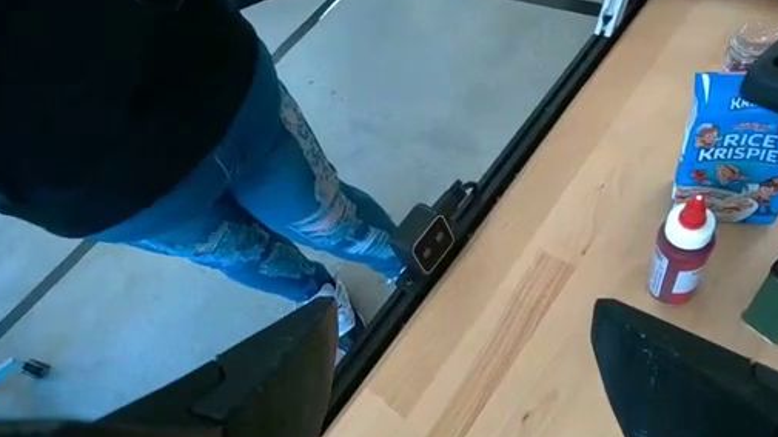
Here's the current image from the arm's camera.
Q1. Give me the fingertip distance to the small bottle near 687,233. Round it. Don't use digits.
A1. Ten inches.

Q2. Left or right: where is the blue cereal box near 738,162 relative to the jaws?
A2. Right.

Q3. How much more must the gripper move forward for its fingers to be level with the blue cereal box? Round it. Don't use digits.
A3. Ten inches.

